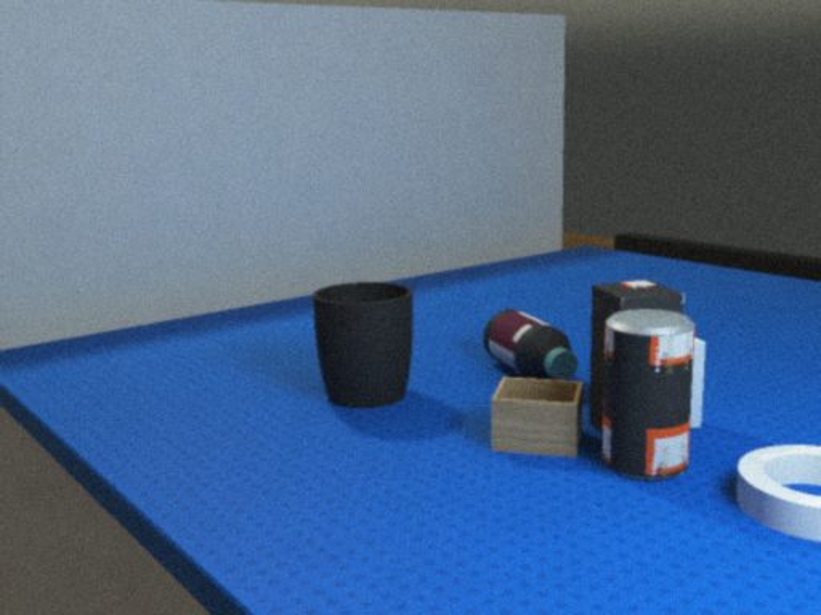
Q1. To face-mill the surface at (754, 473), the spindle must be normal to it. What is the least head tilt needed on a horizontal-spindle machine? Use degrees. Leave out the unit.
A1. 90

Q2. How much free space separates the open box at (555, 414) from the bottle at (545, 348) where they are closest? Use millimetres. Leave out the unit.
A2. 85

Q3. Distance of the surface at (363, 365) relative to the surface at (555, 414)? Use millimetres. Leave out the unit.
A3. 201

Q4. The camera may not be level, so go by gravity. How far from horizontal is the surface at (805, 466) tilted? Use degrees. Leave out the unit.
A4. 90

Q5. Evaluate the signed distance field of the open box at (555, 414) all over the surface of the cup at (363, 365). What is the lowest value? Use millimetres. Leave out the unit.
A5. 110

